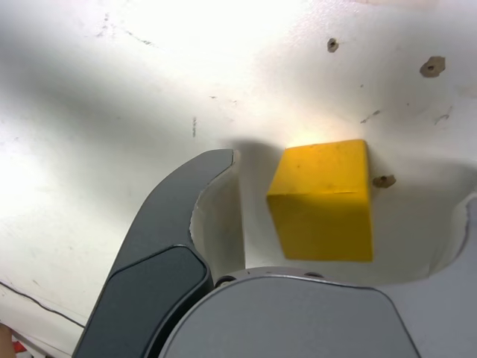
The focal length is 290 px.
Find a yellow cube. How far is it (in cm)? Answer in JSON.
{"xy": [318, 193], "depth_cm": 11.4}
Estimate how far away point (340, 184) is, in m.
0.12
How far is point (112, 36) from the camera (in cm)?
14.8
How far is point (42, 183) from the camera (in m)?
0.26
